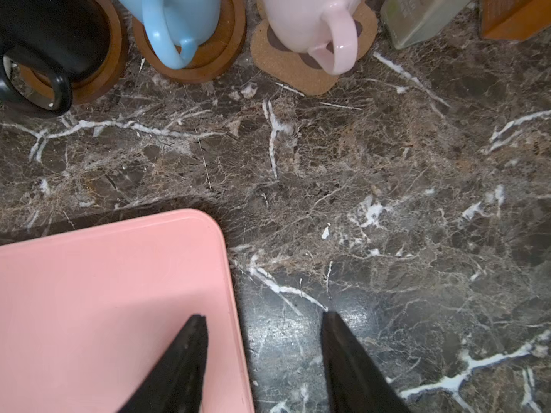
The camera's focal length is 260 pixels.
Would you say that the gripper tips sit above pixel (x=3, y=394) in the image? yes
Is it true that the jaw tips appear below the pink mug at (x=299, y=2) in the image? yes
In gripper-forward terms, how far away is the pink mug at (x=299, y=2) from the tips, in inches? 4.8
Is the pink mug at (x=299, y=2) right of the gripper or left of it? right
